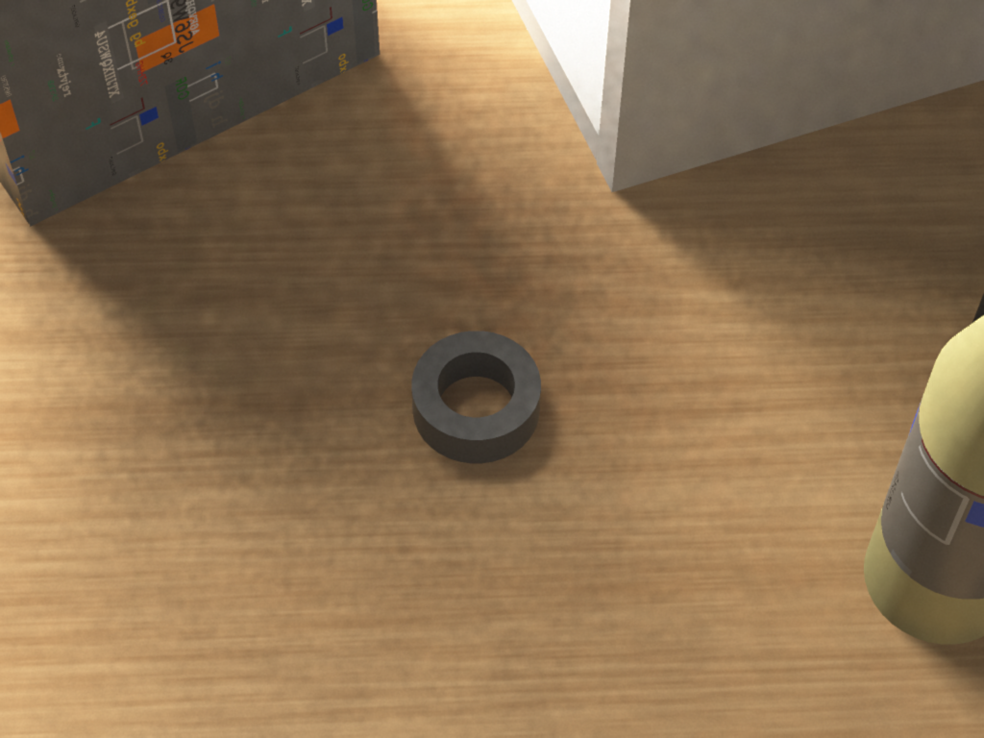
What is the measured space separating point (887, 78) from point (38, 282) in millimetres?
393

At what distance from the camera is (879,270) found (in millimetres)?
858

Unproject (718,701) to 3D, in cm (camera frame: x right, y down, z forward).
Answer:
(8.7, 12.8, 74.6)

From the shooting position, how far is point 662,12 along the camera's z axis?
78.9 cm

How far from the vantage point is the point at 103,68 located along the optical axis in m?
0.820

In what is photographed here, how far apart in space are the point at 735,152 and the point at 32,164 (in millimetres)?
315

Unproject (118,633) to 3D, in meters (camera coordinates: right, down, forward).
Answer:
(-0.146, 0.104, 0.760)

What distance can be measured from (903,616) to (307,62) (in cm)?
36.9

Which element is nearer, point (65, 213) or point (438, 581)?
point (438, 581)

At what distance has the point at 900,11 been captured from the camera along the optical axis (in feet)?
2.786

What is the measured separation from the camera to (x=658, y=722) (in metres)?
0.741

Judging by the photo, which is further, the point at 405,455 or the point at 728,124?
the point at 728,124

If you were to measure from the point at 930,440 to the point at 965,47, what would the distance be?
0.945 feet

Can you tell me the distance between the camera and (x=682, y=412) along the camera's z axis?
0.817 m

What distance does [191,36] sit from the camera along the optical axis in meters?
0.837

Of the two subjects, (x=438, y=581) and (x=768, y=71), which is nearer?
(x=438, y=581)

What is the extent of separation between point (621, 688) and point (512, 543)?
0.075 metres

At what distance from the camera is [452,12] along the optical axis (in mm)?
939

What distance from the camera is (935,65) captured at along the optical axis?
0.894 meters

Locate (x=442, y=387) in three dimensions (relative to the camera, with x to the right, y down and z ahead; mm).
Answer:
(-21, 8, 817)

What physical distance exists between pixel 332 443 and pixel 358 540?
0.047m
